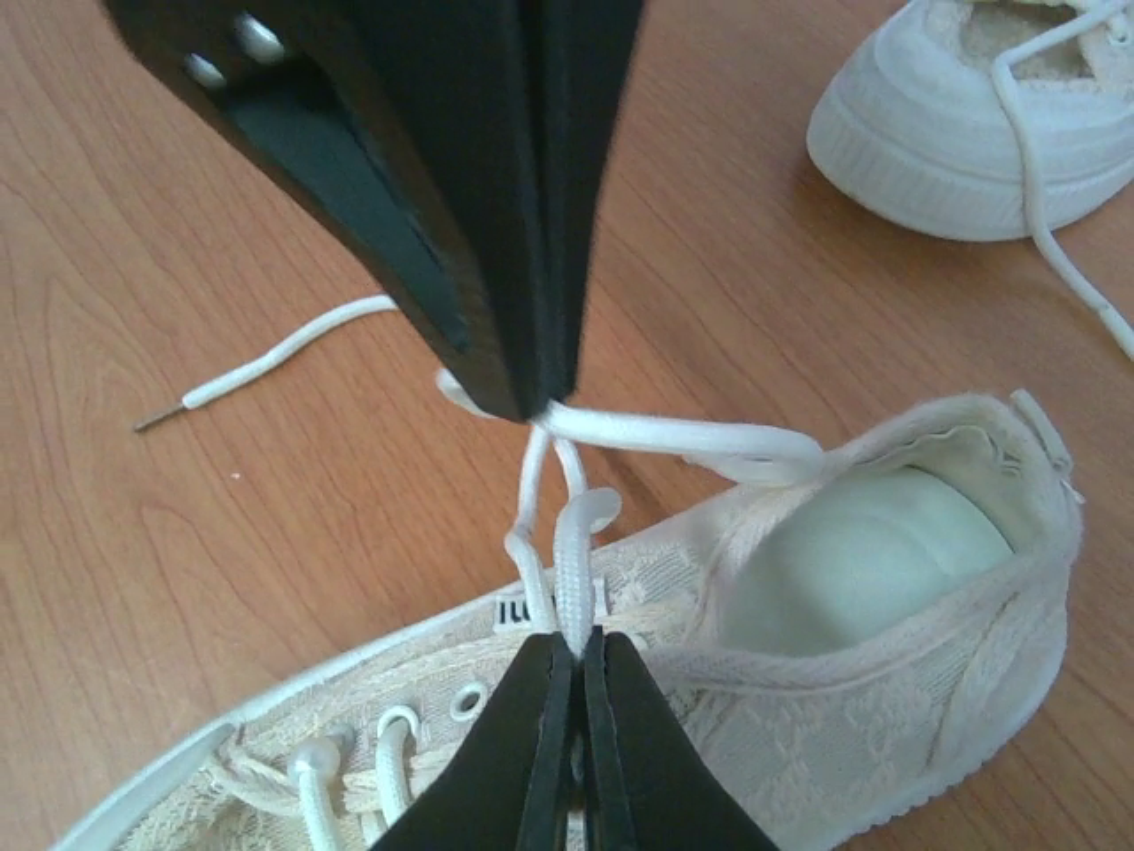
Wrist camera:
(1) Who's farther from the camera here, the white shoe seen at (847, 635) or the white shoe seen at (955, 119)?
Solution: The white shoe seen at (955, 119)
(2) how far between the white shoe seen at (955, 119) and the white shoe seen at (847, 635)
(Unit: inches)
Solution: ~6.8in
